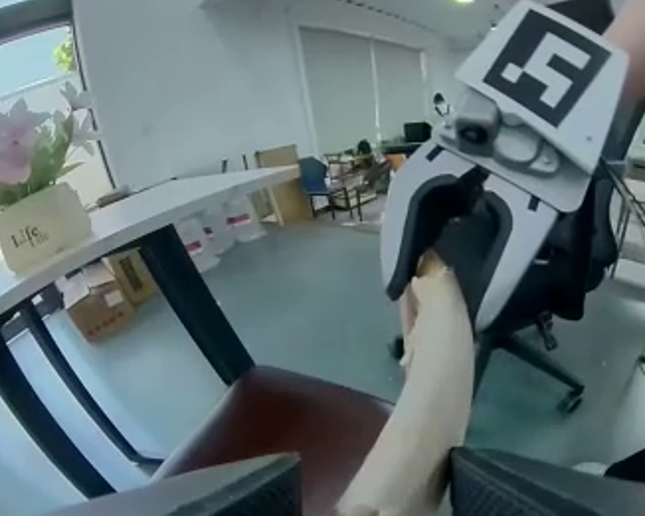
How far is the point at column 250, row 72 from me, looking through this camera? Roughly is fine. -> Estimated at 3.1 meters.
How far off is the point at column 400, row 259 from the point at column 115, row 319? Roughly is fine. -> That's roughly 2.3 meters.
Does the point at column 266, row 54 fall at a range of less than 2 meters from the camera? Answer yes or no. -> No.
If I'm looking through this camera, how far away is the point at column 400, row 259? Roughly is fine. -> Roughly 0.2 meters.
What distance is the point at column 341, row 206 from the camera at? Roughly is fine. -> Roughly 3.9 meters from the viewpoint.
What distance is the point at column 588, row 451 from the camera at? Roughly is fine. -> Roughly 0.5 meters from the viewpoint.
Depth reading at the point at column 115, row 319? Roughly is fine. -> Approximately 1.9 meters.
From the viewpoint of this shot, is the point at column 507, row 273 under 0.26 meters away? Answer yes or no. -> Yes.
